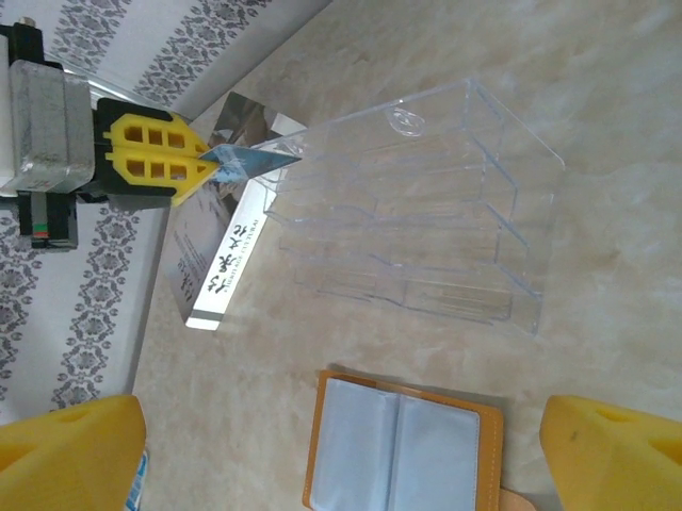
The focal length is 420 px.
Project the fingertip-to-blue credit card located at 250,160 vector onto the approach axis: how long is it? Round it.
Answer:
19 cm
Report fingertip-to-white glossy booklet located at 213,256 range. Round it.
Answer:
42 cm
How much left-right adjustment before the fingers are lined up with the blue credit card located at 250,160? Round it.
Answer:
left by 5 cm
